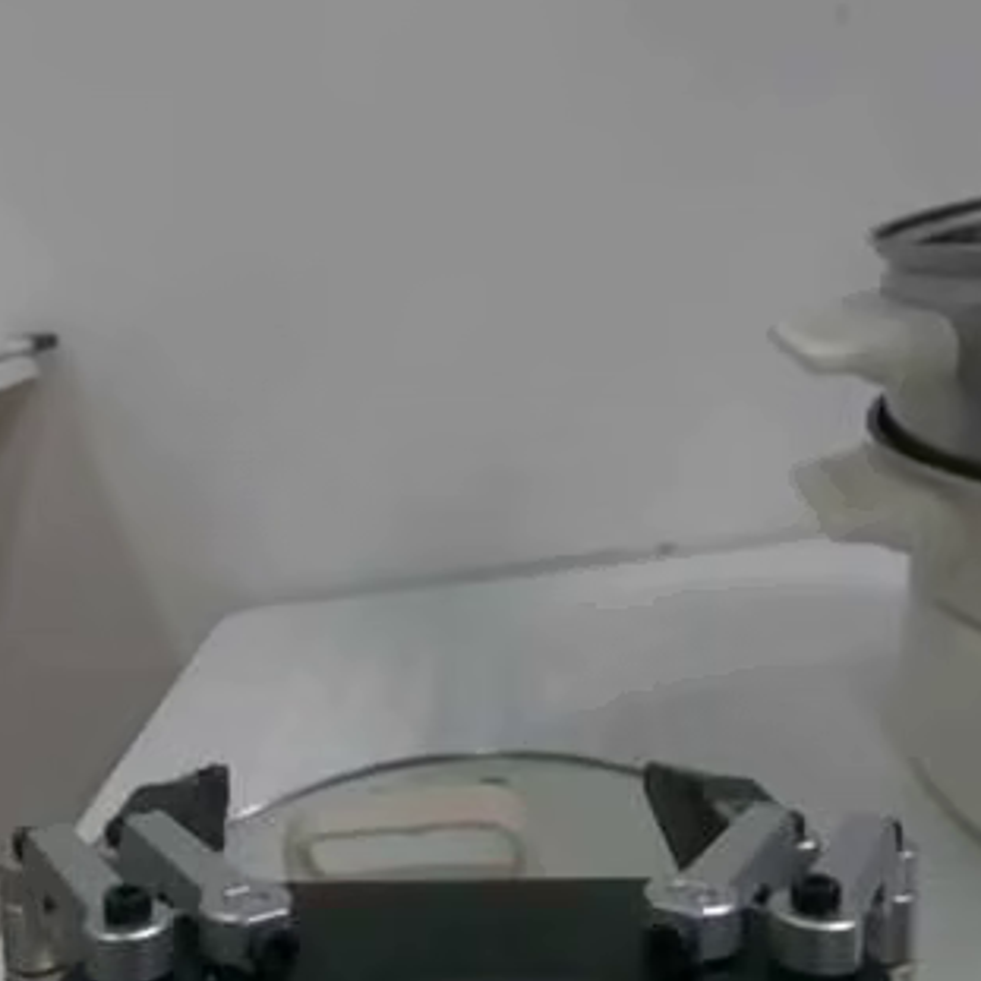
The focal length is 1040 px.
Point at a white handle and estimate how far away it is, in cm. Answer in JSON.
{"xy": [875, 339], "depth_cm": 33.8}
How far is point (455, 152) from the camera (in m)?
0.662
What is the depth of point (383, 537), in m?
0.747
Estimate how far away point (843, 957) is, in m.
0.155
